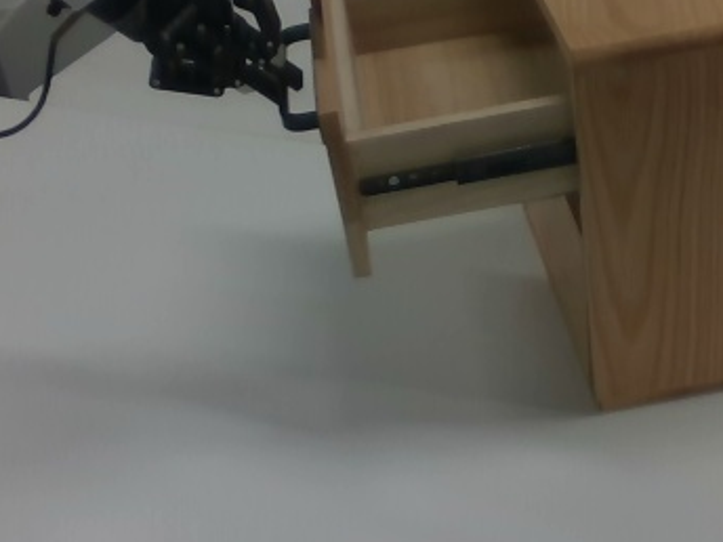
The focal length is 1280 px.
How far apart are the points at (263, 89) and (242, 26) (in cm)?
5.6
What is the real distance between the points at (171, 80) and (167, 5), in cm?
9.2
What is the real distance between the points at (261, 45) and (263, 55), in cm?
0.8
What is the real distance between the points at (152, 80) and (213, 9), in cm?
8.7
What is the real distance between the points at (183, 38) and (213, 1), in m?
0.042
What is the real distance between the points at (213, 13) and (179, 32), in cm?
3.2
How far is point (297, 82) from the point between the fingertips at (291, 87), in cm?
1.6
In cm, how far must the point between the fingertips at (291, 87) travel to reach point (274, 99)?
1.8
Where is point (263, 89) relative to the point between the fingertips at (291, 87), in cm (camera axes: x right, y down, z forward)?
-2.0, 0.3, -1.6
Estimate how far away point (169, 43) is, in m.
0.977
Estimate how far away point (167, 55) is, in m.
0.987
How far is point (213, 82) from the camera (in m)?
1.010
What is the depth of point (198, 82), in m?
1.008
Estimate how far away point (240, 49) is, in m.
0.979
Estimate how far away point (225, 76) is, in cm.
100.5
